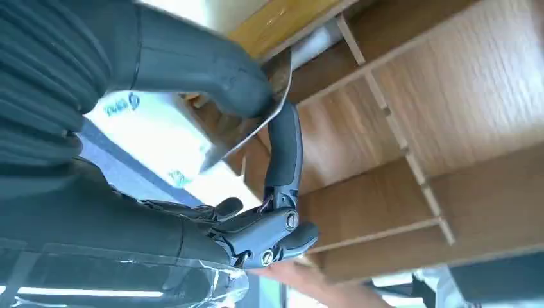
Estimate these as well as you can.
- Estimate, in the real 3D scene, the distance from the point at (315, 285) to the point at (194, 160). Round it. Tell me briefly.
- The point at (315, 285) and the point at (194, 160) sit about 17 inches from each other.
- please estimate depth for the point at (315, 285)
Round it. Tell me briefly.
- Looking through the camera, the point at (315, 285) is about 22 inches away.
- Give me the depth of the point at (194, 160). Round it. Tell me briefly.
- The point at (194, 160) sits 11 inches from the camera.
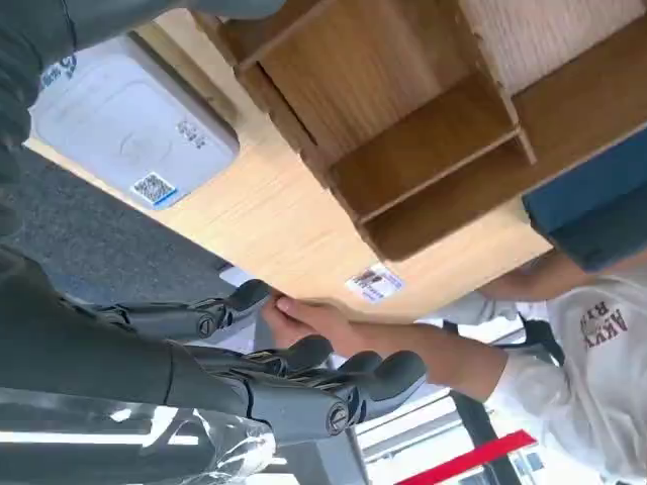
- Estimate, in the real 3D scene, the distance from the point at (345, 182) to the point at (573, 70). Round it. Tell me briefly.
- The point at (345, 182) and the point at (573, 70) sit about 6 inches from each other.
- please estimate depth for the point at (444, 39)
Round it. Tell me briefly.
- Looking through the camera, the point at (444, 39) is about 10 inches away.
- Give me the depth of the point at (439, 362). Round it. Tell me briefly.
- The point at (439, 362) sits 27 inches from the camera.
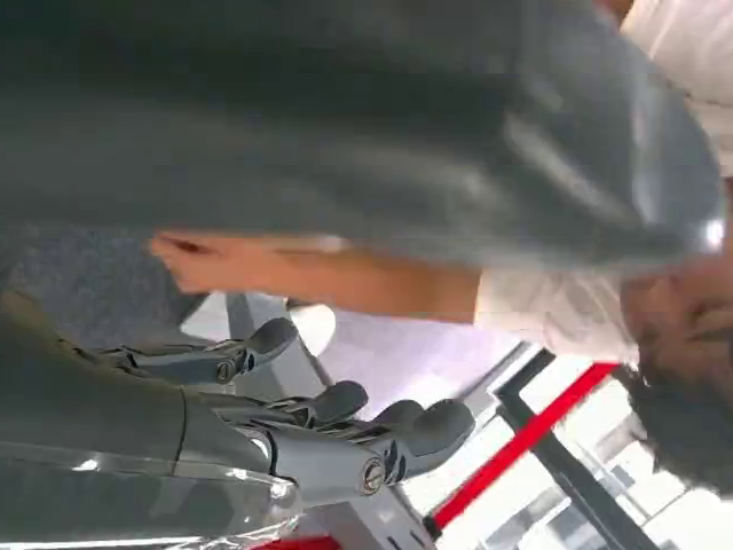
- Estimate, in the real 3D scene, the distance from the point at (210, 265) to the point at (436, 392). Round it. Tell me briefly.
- The point at (210, 265) and the point at (436, 392) sit about 107 inches from each other.
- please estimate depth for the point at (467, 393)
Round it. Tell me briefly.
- Looking through the camera, the point at (467, 393) is about 131 inches away.
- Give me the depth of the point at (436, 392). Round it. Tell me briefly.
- The point at (436, 392) sits 121 inches from the camera.
